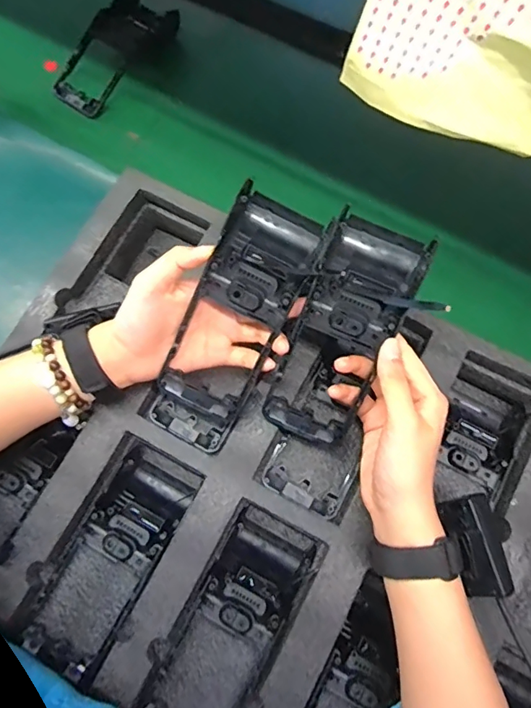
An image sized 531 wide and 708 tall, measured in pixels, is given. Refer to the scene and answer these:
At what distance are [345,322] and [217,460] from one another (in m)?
0.16

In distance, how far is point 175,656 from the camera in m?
0.40

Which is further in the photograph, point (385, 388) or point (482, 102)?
point (385, 388)

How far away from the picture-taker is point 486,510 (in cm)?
37.5

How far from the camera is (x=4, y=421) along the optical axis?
1.263 feet

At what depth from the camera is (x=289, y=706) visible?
36.8 cm

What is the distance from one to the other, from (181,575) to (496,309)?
0.46 metres

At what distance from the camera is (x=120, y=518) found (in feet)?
1.40

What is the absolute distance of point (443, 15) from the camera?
0.768ft

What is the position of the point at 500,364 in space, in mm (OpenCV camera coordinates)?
(211, 10, 436)

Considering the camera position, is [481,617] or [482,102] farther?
[481,617]

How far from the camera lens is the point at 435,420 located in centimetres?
34.4

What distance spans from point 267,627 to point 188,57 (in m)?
0.67

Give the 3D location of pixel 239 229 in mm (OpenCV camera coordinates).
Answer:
(-21, -99, 388)

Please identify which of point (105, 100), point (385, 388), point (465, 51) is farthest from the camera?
point (105, 100)

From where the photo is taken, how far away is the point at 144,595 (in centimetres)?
38.9

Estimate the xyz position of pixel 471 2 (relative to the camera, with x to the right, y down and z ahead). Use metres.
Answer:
(0.095, -0.163, 0.225)

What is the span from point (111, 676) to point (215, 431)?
0.661 ft

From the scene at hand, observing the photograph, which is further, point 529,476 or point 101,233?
point 101,233

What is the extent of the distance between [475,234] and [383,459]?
0.52 metres

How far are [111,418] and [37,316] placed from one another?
0.390ft

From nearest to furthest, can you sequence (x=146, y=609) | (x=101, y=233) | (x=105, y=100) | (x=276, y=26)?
1. (x=146, y=609)
2. (x=101, y=233)
3. (x=105, y=100)
4. (x=276, y=26)

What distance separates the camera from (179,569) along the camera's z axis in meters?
0.39
